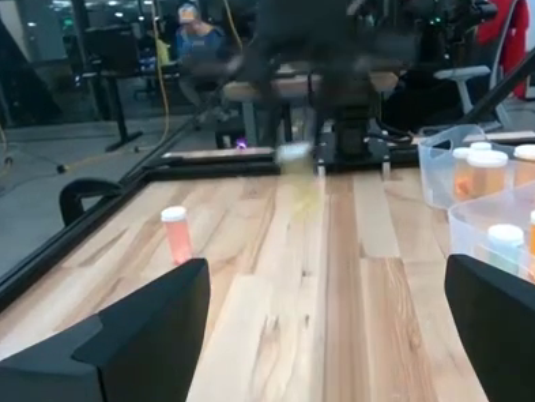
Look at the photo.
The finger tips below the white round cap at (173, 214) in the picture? Yes.
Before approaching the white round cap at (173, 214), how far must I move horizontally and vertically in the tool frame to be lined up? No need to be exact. 5 in left, then 5 in down.
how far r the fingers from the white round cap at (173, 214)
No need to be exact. About 16 in.
